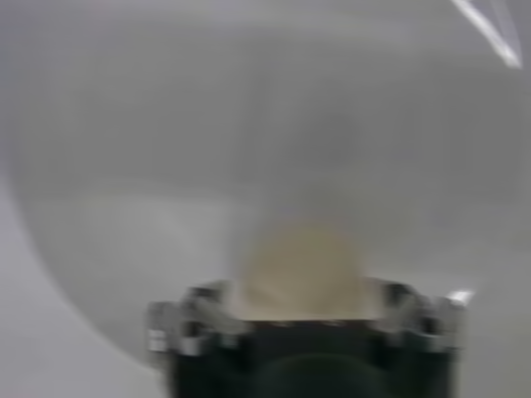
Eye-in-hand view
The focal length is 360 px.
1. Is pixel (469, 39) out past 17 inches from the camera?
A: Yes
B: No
B
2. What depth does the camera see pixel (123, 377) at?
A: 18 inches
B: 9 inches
B
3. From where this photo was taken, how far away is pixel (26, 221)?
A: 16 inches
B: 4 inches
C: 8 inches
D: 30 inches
C
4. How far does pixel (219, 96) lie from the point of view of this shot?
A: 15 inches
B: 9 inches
B
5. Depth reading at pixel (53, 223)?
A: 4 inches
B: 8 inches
B
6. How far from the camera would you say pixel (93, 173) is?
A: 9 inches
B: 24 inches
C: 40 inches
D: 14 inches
A
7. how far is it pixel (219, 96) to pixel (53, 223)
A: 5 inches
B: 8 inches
A
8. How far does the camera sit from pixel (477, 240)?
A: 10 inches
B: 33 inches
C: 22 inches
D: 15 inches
A
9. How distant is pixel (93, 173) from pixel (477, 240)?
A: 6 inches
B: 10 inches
B
